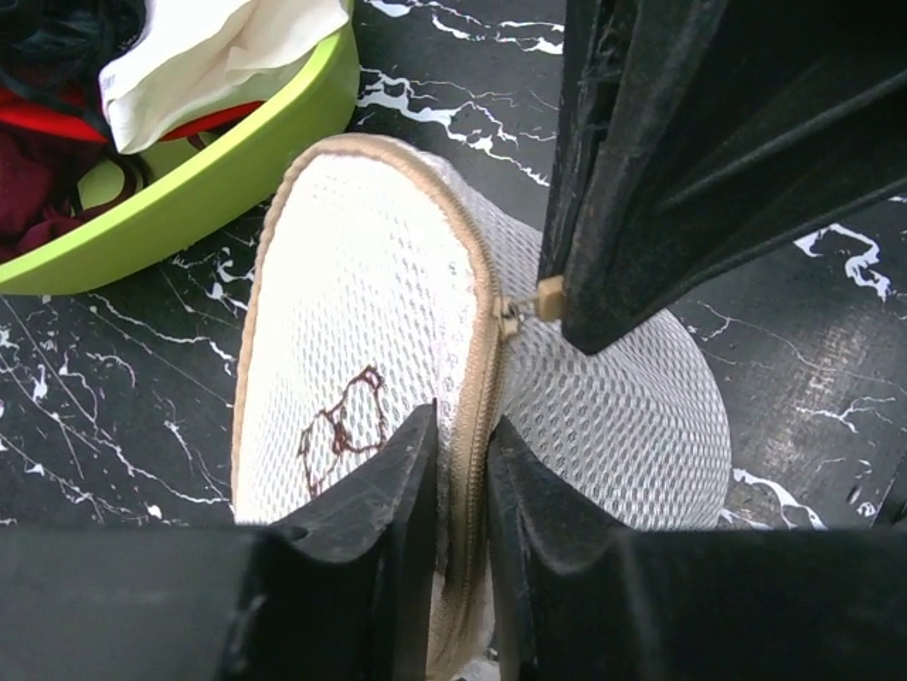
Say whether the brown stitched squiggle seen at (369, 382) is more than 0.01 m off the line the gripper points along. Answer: Yes.
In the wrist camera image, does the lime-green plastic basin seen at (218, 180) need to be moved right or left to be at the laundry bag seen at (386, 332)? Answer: Right.
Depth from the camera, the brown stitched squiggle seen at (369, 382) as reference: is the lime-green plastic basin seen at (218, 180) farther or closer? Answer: Farther.
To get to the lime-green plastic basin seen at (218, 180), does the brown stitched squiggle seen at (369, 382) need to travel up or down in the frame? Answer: Up.
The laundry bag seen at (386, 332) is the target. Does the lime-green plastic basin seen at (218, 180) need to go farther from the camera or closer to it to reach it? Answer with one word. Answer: Closer.
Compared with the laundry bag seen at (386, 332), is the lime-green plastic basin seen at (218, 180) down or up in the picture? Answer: Up.
